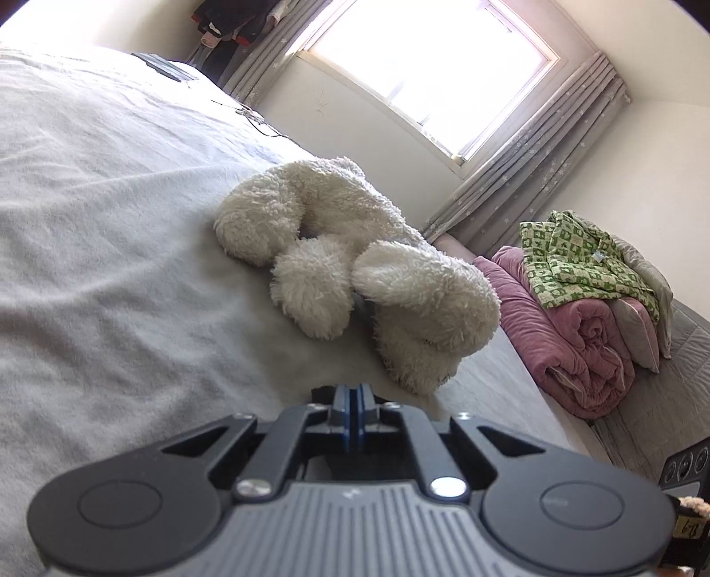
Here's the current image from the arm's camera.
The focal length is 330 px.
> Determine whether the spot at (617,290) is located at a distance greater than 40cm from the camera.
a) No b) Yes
b)
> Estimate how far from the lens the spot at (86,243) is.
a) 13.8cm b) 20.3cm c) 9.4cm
a)
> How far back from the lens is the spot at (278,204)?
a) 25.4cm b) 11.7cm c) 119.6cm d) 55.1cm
a)
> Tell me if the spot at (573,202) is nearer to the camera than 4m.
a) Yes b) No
a)
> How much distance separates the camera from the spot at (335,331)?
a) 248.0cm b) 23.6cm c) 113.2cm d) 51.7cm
b)
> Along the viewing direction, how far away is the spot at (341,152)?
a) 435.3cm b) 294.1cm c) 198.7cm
c)
